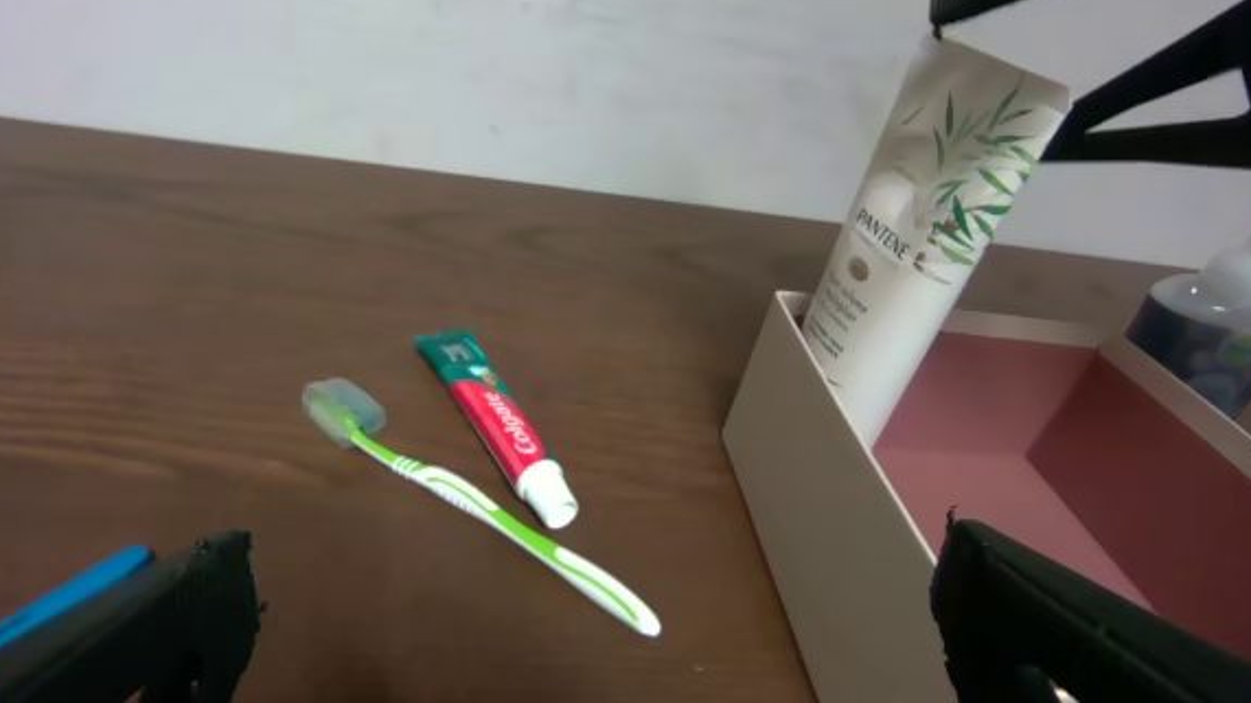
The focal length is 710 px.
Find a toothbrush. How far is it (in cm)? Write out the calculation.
Location: (345, 410)
Edge pixels: (307, 385), (641, 634)
Apparent size = √((641 − 307)² + (634 − 385)²) = 417 px
Real size ≈ 18.7 cm
Distance from the camera = focal length × real size ÷ apparent size = 710 × 18.7 ÷ 417 = 31.8 cm
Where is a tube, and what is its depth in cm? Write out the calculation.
Location: (978, 110)
Edge pixels: (826, 375), (1003, 62)
Apparent size = √((1003 − 826)² + (375 − 62)²) = 360 px
Real size ≈ 12.7 cm
Distance from the camera = focal length × real size ÷ apparent size = 710 × 12.7 ÷ 360 = 25.0 cm
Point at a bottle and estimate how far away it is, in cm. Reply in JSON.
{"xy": [1201, 329], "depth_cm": 39.2}
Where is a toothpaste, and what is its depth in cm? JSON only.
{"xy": [452, 351], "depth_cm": 37.5}
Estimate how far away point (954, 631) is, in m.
0.090
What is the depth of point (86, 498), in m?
0.277
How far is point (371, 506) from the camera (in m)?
0.298
